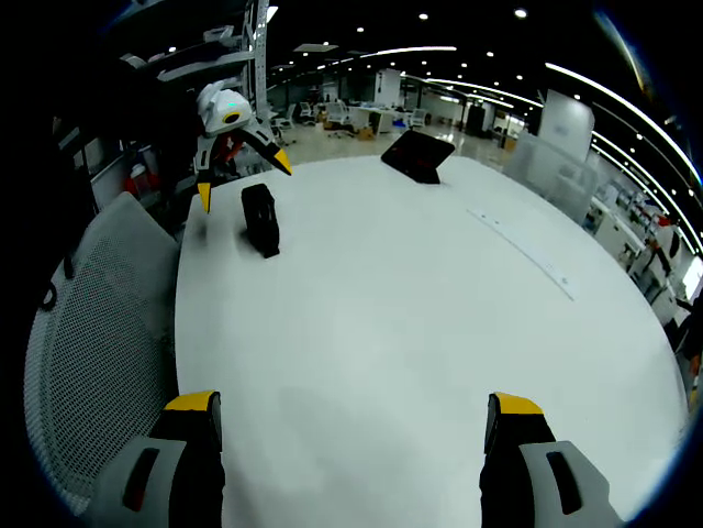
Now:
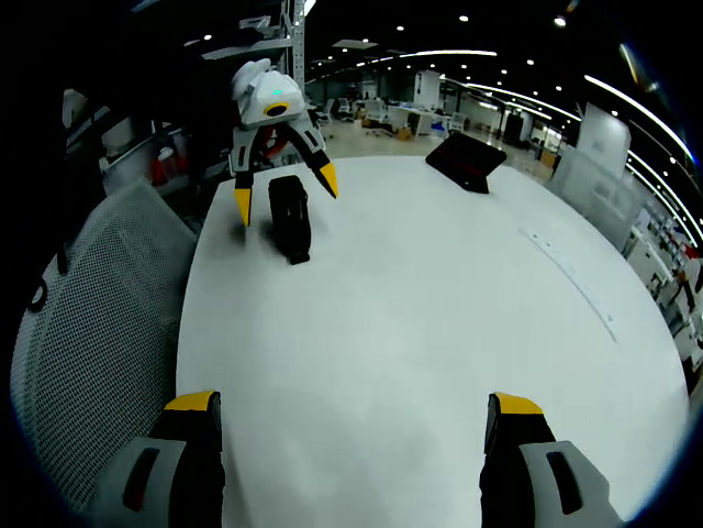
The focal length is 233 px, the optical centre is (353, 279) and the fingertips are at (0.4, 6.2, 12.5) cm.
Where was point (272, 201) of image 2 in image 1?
[245, 207]
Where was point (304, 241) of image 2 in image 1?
[274, 237]
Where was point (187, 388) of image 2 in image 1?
[186, 389]
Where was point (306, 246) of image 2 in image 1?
[276, 242]
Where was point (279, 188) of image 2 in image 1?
[250, 196]
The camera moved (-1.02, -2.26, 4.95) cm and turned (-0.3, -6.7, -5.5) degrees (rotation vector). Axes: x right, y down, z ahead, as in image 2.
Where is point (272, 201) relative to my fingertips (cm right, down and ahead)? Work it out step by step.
Match in image 1: (245, 207)
Lens distortion: too large to triangulate
Estimated depth ~ 25.8 cm
Right of the camera ~ -9.8 cm
Down from the camera ~ -9.4 cm
From the fingertips = (right, down, depth) - fingertips = (-9.8, -9.4, 25.8) - (0.4, 6.2, 12.5) = (-10.2, -15.6, 13.3) cm
Would the fingertips close on that exact spot? no
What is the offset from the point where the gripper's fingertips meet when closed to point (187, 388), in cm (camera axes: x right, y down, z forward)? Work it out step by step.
Match in image 1: (186, 389)
Lens distortion: too large to triangulate
Estimated depth ~ 15.6 cm
Right of the camera ~ -15.3 cm
Down from the camera ~ 10.0 cm
From the fingertips = (right, down, depth) - fingertips = (-15.3, 10.0, 15.6) - (0.4, 6.2, 12.5) = (-15.7, 3.8, 3.1) cm
Would the fingertips close on that exact spot? no
